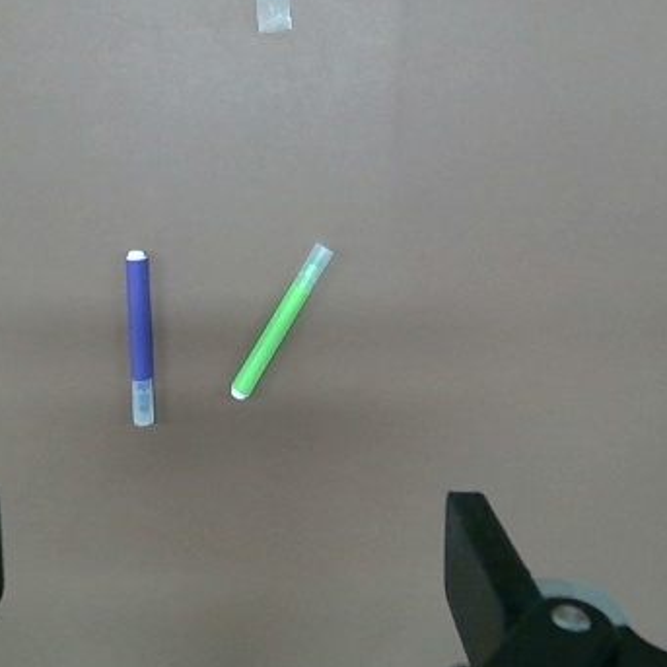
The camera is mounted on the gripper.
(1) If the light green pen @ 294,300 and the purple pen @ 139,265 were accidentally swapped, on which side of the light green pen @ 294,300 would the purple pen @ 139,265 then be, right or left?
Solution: right
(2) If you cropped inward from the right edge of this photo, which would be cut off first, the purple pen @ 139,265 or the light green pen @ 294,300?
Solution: the light green pen
